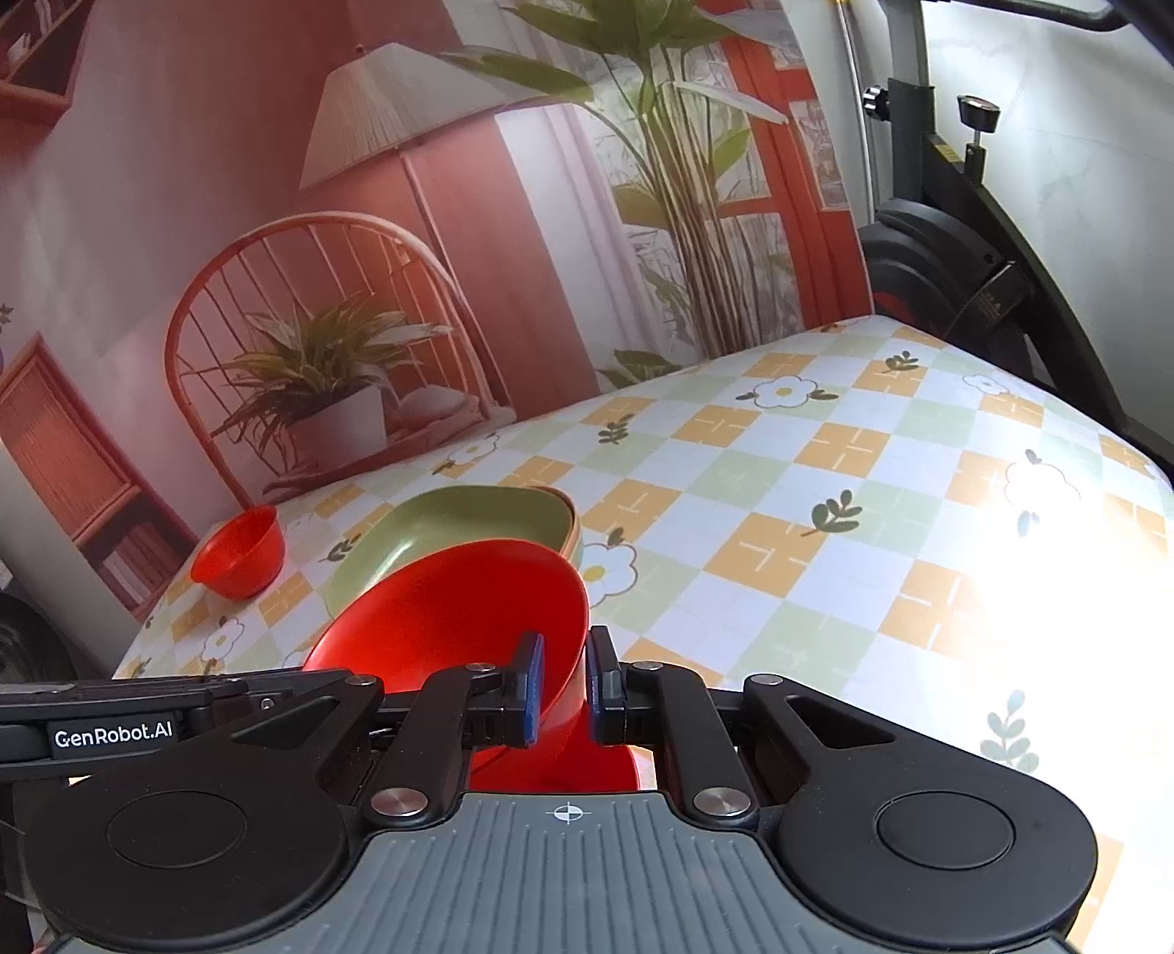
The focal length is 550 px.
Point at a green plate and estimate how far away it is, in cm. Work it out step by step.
Position in the image: (442, 518)
Edge pixels: (339, 563), (574, 512)
Apparent span = √((574 − 339)² + (563 − 512)²) = 240 px
Real span ≈ 16.3 cm
Distance = focal length × real span ÷ apparent span = 550 × 16.3 ÷ 240 = 37.4 cm
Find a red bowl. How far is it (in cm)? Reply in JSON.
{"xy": [238, 574], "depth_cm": 46.2}
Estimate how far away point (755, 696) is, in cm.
8.6
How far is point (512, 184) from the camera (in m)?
0.542
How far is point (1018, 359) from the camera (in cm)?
50.1
